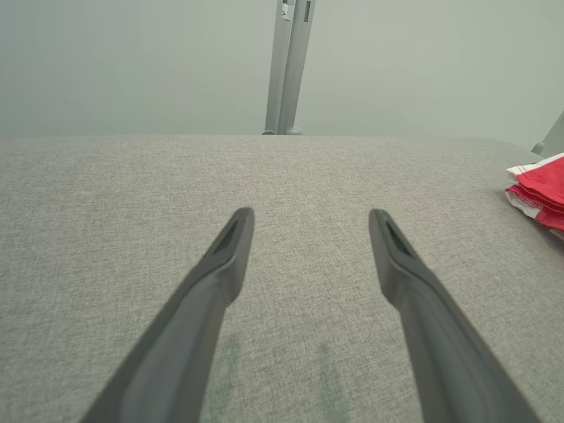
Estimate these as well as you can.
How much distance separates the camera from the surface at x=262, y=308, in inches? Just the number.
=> 6.4
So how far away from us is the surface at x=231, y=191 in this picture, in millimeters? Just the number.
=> 240
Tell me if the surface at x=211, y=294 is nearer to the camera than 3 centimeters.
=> no
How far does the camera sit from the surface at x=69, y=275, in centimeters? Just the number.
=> 16.2
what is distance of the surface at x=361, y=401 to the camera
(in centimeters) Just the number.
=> 13.3
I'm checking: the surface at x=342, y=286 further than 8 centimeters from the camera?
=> yes
